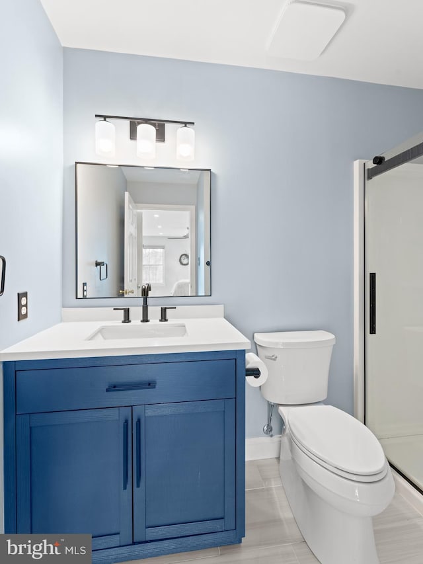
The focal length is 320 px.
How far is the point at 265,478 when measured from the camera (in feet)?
5.97

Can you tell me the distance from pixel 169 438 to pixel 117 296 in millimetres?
864

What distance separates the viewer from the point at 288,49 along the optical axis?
1.73 meters

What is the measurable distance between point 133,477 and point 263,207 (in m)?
1.54

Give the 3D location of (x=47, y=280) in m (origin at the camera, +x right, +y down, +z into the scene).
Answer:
(-0.80, -0.01, 1.59)

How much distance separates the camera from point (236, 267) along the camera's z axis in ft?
6.42

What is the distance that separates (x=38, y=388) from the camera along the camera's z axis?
117 centimetres

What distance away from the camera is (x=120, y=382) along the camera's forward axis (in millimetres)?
1231

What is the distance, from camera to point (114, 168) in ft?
5.99

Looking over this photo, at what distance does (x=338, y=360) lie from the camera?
208cm

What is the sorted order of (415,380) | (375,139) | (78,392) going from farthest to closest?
(375,139), (415,380), (78,392)

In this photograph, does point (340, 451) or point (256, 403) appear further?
point (256, 403)

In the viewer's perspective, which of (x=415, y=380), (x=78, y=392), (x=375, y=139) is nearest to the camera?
(x=78, y=392)

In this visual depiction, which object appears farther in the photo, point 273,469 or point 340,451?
point 273,469

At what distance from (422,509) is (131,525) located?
137 centimetres

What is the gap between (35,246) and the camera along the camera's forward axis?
1.44 metres

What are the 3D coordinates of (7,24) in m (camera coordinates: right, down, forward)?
(-0.74, -0.93, 1.18)

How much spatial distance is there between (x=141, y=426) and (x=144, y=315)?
618mm

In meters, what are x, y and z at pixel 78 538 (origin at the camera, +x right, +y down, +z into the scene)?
(-0.49, 0.94, 1.20)

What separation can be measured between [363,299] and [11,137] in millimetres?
2022

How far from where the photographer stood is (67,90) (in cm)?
178

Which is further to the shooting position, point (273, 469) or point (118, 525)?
point (273, 469)

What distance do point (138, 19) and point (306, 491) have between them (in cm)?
234
